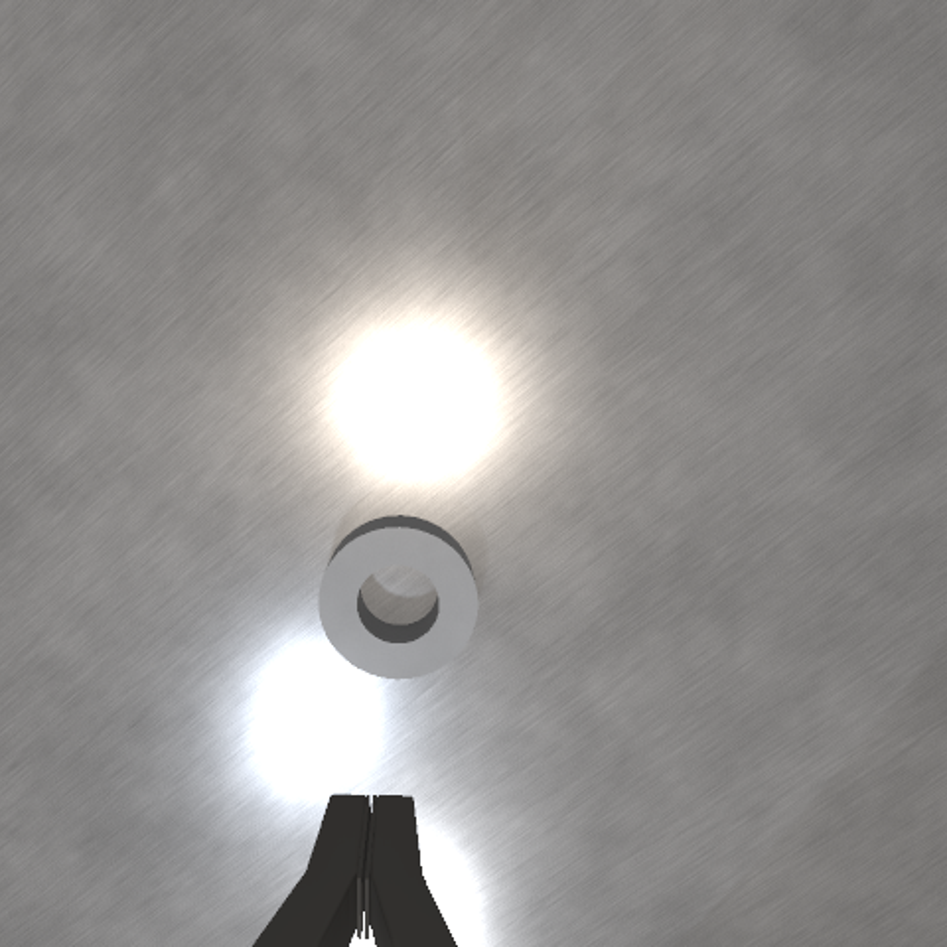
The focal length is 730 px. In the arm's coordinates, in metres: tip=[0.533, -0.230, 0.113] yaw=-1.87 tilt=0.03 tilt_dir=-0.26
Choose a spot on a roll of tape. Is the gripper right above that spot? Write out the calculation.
Roll of tape: at (379, 636)
Spot straight below the gripper: (394, 602)
Error right in the image ≈ -0.005 m
Error up in the image ≈ -0.008 m
Image right, in the arm's axes = (cos(yaw), sin(yaw)) = (cos(-1.87), sin(-1.87)) = (-0.295, -0.956)
Image up, in the arm's axes = (-sin(yaw), cos(yaw)) = (0.956, -0.295)
Move = error right * image right + error up * image up = -0.005 * (-0.295, -0.956) + (-0.008) * (0.956, -0.295) = (-0.006, 0.007) m
New position = tip + move = (0.533, -0.230) + (-0.006, 0.007) = (0.527, -0.223) m
Distance to move = sqrt((-0.006)^2 + 0.007^2) = 0.009 m
Lined up (within 0.02 m)? 0.009 < 0.02, so yes
